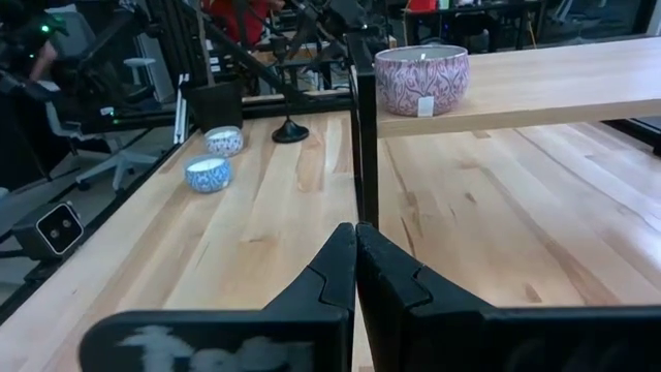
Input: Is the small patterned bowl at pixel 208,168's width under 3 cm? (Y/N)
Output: N
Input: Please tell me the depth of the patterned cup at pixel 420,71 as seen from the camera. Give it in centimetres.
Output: Its depth is about 20 cm.
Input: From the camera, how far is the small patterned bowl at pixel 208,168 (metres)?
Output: 0.45 m or so.
